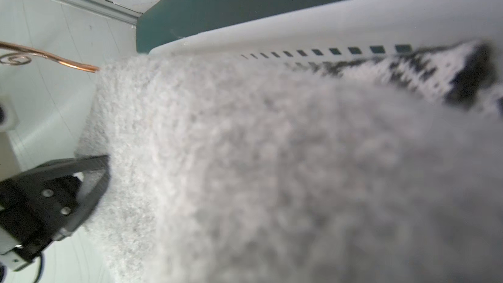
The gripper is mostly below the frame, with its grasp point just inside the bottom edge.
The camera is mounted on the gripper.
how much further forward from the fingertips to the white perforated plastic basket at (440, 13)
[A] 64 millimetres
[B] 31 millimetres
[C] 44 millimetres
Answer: B
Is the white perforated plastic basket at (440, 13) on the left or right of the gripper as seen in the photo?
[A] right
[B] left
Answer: A
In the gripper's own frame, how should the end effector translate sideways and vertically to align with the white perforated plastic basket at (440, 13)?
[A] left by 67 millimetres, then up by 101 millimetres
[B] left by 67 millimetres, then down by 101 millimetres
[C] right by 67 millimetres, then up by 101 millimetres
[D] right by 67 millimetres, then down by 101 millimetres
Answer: C
